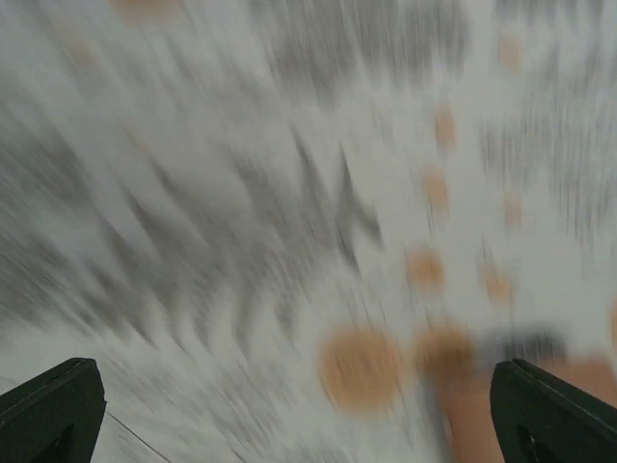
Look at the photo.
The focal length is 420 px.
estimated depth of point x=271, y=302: 20 cm.
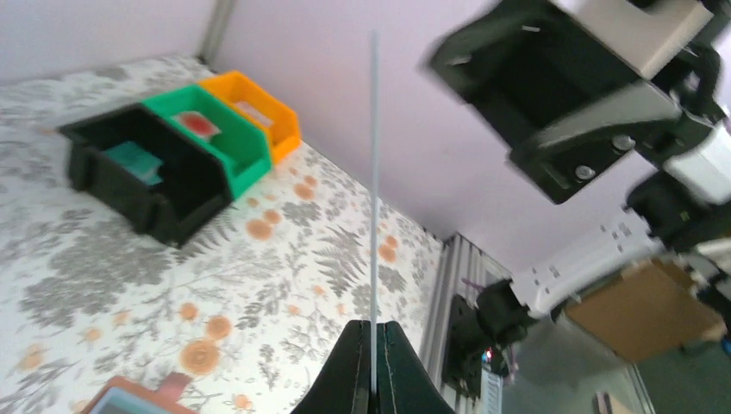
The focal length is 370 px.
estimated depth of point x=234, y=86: 70 cm.
